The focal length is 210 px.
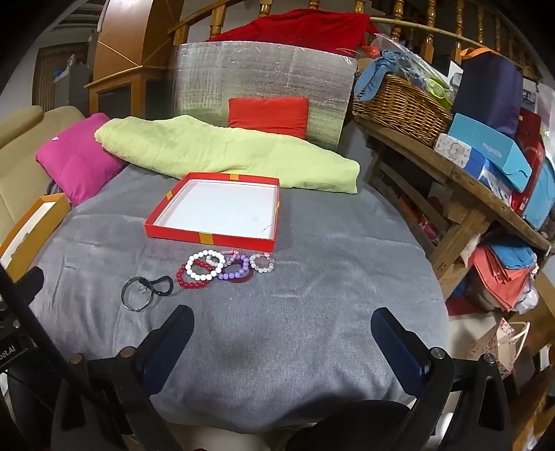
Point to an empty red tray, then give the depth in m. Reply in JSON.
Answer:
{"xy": [207, 239], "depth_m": 0.376}

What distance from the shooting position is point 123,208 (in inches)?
17.04

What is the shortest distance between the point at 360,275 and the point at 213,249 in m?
0.279

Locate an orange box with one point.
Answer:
(52, 207)

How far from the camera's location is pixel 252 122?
942 mm

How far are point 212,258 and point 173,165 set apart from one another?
370mm

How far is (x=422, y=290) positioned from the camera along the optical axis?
1.258 ft

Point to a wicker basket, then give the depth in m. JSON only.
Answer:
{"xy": [398, 103], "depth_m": 0.555}

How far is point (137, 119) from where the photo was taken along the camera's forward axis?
1.797 feet

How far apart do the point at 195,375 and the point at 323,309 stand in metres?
0.213

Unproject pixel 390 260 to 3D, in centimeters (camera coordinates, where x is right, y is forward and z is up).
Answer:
(24.7, 43.4, -3.7)

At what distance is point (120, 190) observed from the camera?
1.609 ft

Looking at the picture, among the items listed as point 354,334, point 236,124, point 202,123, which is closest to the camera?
point 354,334

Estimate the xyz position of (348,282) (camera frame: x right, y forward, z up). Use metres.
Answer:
(0.122, 0.366, -0.069)

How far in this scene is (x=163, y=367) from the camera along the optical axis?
68 mm

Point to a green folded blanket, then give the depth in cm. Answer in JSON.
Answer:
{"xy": [222, 152], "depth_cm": 58.5}

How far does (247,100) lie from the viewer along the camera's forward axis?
35.53 inches

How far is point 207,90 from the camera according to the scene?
88.3cm

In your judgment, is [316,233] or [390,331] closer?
[390,331]

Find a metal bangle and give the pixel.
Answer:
(137, 295)

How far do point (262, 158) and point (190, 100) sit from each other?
0.765m

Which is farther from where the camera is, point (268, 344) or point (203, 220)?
point (203, 220)
